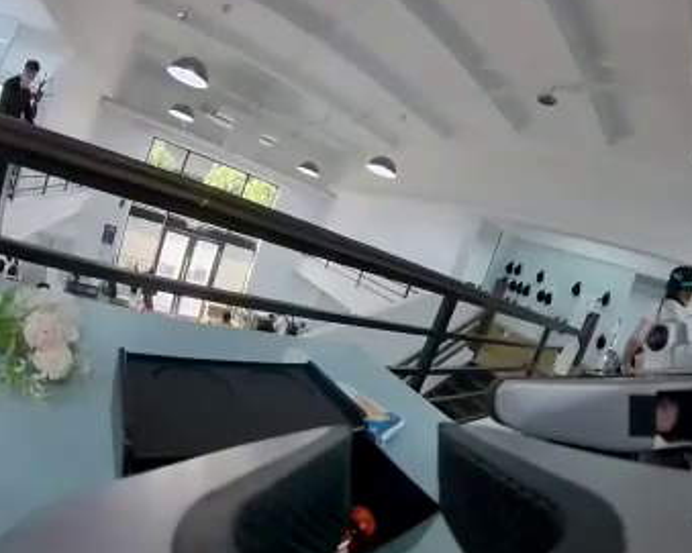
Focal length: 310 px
I'd like the distance from the camera to point column 360, row 254. (in cm) Tell me briefly. Answer: Looks like 88.3 centimetres.
I'd like the distance from the camera to the red bottle at pixel column 360, row 527. (in cm) Tell me briefly. Answer: Looks like 21.9 centimetres.
I'd like the distance from the camera to point column 490, row 135. (in cm) Tell me briefly. Answer: Looks like 456.5 centimetres.
I'd like the distance from the camera to point column 546, row 447. (in cm) Tell me briefly. Answer: Looks like 6.3 centimetres.
I'd like the distance from the camera to point column 409, row 64. (in cm) Tell me briefly. Answer: Looks like 367.4 centimetres.
I'd like the distance from the camera to point column 286, row 454. (in cm) Tell me briefly. Answer: Looks like 7.9 centimetres.
Between point column 329, row 49 and point column 284, row 419, what's closest to the camera? Tell me briefly. Answer: Point column 284, row 419, by the look of it.
Let me check the distance from point column 360, row 254 to point column 286, row 454. (in cm) Tell me briefly. Answer: The distance is about 81.4 centimetres.
